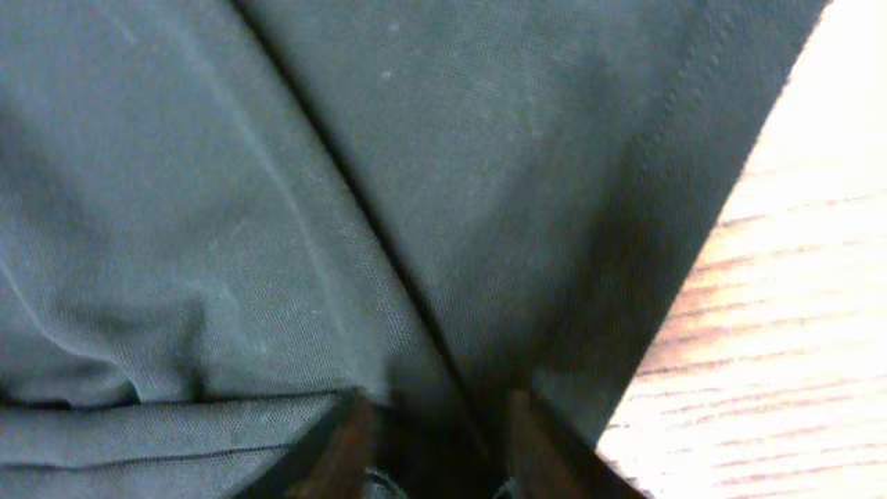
Operator: how far in front of the tool tip is the fabric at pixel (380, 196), along the approach
A. 3.6 centimetres
B. 7.6 centimetres
C. 1.7 centimetres
D. 0.8 centimetres
Robot: A. 3.6 centimetres
Operator: Left or right: where is the fabric relative to the jaws?
A. left
B. right
Robot: A. left
Operator: How much up-down offset separates the fabric from the TCP's approach line in the tool frame?
A. 3.6 centimetres down
B. 3.6 centimetres up
Robot: B. 3.6 centimetres up
